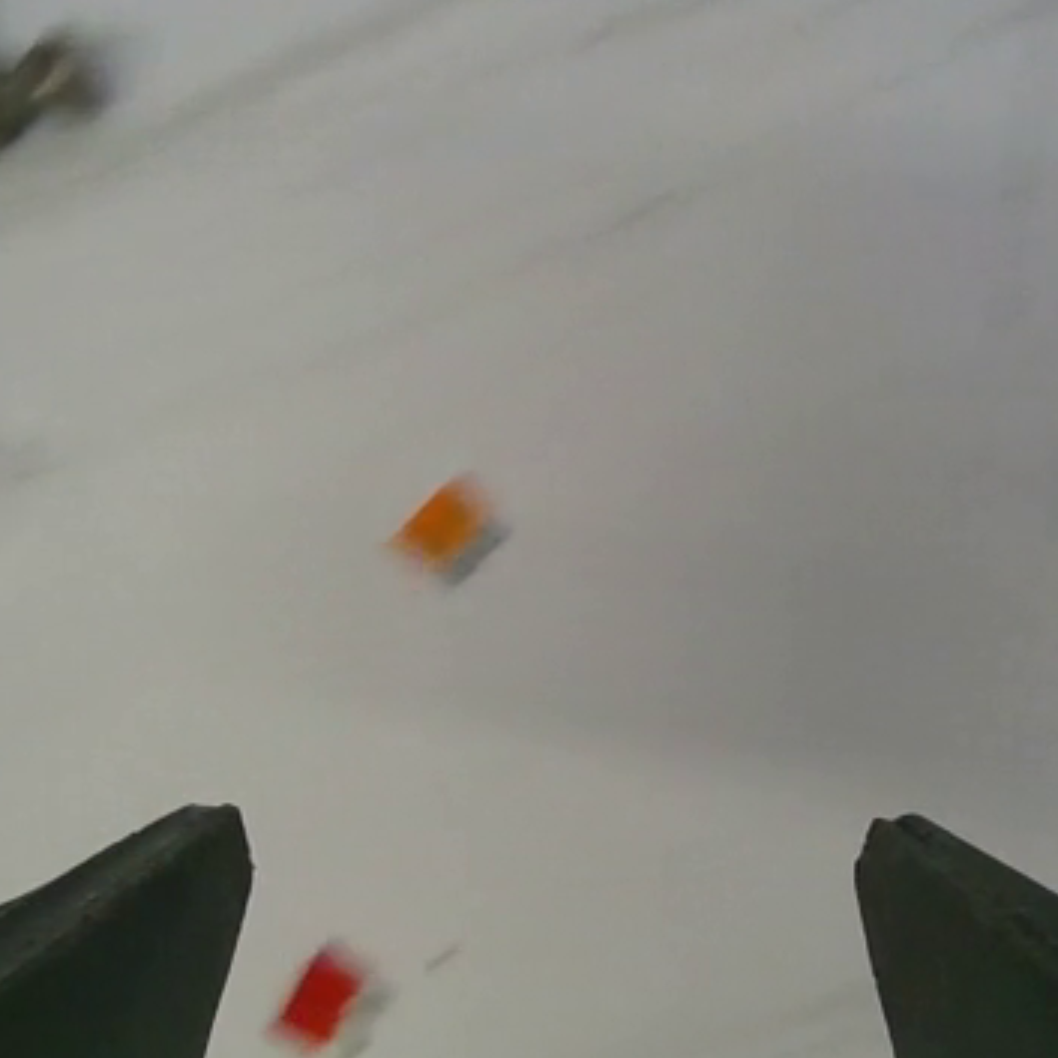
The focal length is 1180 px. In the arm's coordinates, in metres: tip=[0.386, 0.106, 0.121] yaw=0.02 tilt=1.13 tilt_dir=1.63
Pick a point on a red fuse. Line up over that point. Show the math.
Red fuse: at (337, 999)
Going straight down, the gripper lands at: (600, 901)
Error right in the picture ≈ -0.056 m
Error up in the picture ≈ -0.020 m
Picture right, in the arm's axes = (cos(yaw), sin(yaw)) = (cos(0.02), sin(0.02)) = (1.000, 0.020)
Picture up, in the arm's axes = (-sin(yaw), cos(yaw)) = (-0.020, 1.000)
Move = error right · picture right + error up · picture up = -0.056 · (1.000, 0.020) + (-0.020) · (-0.020, 1.000) = (-0.056, -0.021) m
New position = tip + move = (0.386, 0.106) + (-0.056, -0.021) = (0.330, 0.085) m
Length of the move = √((-0.056)² + (-0.021)²) = 0.060 m
Lined up to begin with (within 0.02 m)? 0.060 ≥ 0.02, so no
